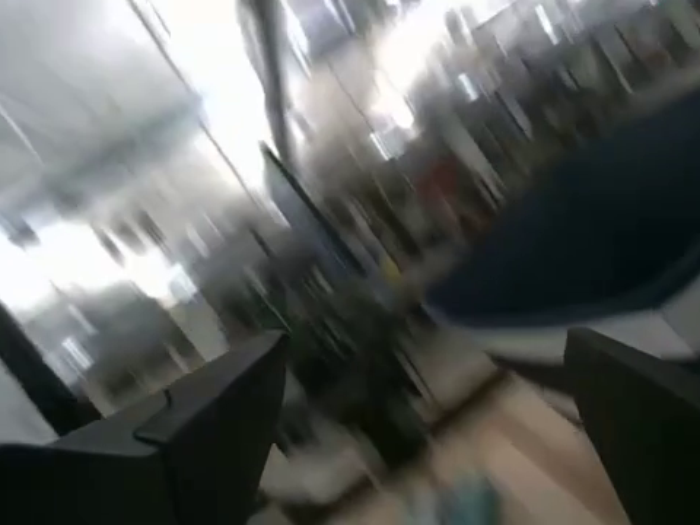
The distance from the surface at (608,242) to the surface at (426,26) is 290.4 cm.
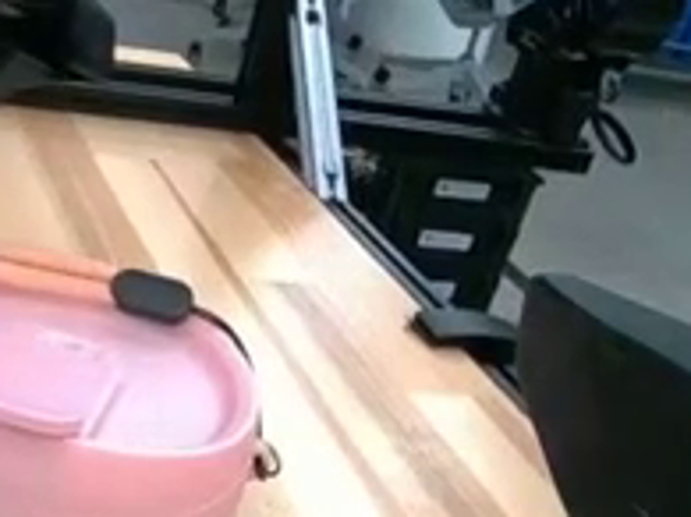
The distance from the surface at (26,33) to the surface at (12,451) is 14.1 cm.
